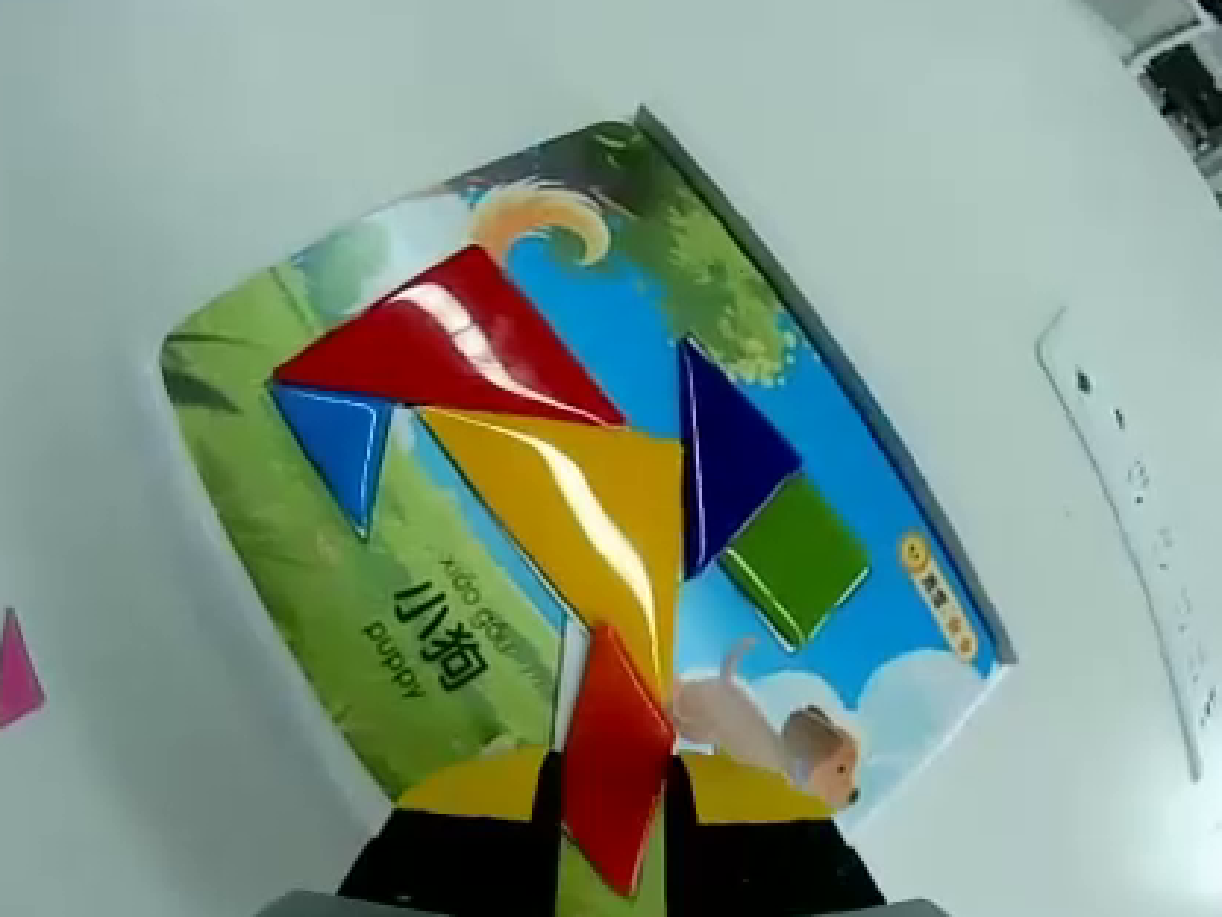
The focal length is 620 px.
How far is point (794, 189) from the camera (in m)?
0.204
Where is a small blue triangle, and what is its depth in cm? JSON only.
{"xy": [741, 459], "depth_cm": 14.7}
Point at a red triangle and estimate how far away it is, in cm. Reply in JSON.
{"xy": [456, 342], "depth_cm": 14.0}
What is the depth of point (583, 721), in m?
0.126
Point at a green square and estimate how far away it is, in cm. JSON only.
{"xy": [794, 562], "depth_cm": 14.4}
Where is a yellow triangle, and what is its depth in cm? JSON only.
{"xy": [586, 498], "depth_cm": 13.7}
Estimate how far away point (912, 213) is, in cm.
21.9
